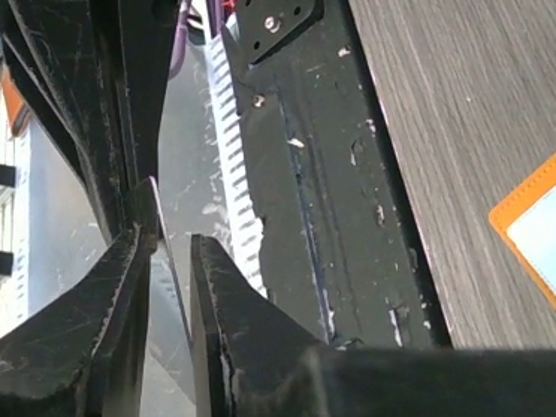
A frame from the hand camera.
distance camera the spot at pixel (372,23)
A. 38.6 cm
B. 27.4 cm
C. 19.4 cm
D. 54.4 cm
A. 38.6 cm
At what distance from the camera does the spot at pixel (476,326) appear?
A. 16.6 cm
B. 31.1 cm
B. 31.1 cm
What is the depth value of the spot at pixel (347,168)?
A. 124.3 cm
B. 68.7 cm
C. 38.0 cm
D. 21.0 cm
C. 38.0 cm
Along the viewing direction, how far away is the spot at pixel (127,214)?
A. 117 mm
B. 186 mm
B. 186 mm
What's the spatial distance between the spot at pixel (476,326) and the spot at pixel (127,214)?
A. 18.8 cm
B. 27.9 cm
A. 18.8 cm
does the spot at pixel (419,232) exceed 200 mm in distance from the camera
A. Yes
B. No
A. Yes
